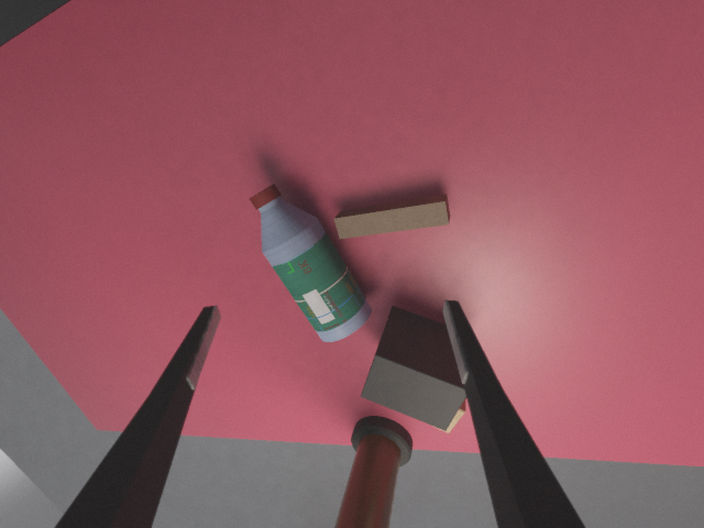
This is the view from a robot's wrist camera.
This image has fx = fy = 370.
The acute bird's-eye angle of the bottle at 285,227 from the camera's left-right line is 59 deg.
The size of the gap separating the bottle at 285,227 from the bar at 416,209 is 0.01 m.
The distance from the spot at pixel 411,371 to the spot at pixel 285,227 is 0.19 m.
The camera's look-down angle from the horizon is 57 deg.
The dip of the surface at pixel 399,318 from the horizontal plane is 90 deg.
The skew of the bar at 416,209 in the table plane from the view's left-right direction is 15 deg.
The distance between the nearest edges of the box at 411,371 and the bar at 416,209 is 0.10 m.
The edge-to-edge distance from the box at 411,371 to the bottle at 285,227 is 0.02 m.
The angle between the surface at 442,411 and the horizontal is 0 deg.
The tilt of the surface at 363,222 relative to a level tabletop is 0 deg.
